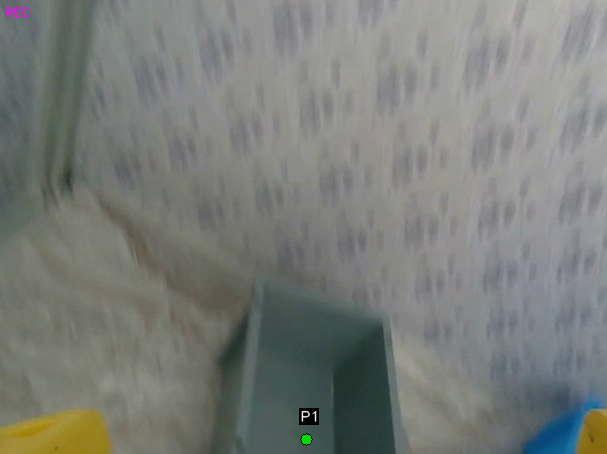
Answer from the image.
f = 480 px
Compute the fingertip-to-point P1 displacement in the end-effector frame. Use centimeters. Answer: 3.6 cm to the left, then 31.3 cm down, then 29.6 cm forward.
